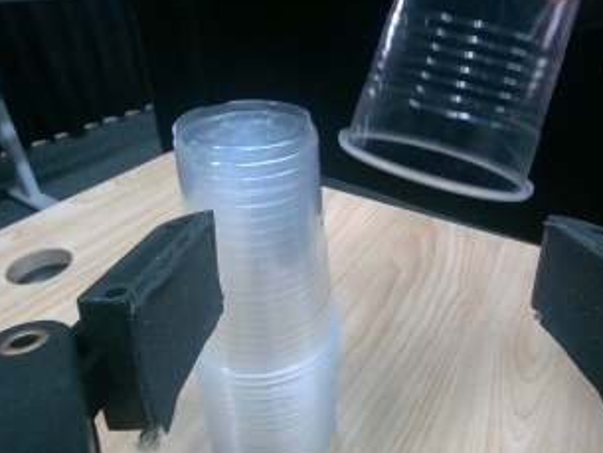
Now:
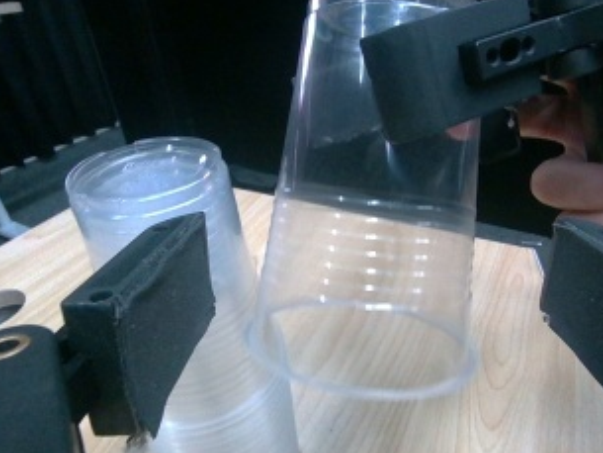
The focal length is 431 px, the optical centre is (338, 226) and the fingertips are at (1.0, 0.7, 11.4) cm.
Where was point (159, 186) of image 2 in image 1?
[257, 141]
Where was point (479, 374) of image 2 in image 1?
[511, 367]
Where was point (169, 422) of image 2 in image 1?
[224, 368]
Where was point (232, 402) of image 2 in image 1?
[288, 360]
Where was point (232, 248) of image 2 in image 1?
[311, 212]
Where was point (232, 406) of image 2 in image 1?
[287, 363]
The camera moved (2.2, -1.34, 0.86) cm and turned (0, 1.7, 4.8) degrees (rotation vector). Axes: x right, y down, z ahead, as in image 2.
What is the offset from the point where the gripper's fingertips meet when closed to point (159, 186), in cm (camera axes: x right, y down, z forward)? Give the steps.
Same point in image 1: (257, 141)
Lens distortion: small
With the camera's turn undone = (257, 141) rotated by (0, -1.7, -4.8) degrees = (237, 148)
Shift in x = 237 - 159 = 78 px
Pixels from centre = 237 - 338 = -101 px
Depth = (focal length * move right - pixels from centre * move ahead) / shift = (431 * 2.2 - (-101) * 0.86) / 78 = (948.2 - (-86.86)) / 78 = 1035.06 / 78 = 13.3 cm
Right of the camera = (x - centre x) * depth / focal length = (159 - 338) * 13.3 / 431 = -5.5 cm
Down from the camera = (y - centre y) * depth / focal length = (186 - 226) * 13.3 / 431 = -1.2 cm
Offset = (right, down, depth) - fingertips = (-5.5, -1.2, 13.3) - (1.0, 0.7, 11.4) = (-6.5, -1.9, 1.9) cm
Would the fingertips close on that exact spot? no
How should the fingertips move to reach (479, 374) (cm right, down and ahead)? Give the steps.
Same point in image 1: (511, 367)
Lens distortion: small
With the camera's turn undone = (511, 367) rotated by (0, -1.7, -4.8) degrees = (507, 351)
Shift in x = 507 - 479 = 28 px
Pixels from centre = 507 - 338 = 169 px
Depth = (focal length * move right - pixels from centre * move ahead) / shift = (431 * 2.2 - 169 * 0.86) / 28 = (948.2 - 145.34) / 28 = 802.86 / 28 = 28.7 cm
Right of the camera: about 9.5 cm
Down from the camera: about 10.0 cm
Offset = (right, down, depth) - fingertips = (9.5, 10.0, 28.7) - (1.0, 0.7, 11.4) = (8.5, 9.3, 17.3) cm
Would the fingertips close on that exact spot? no
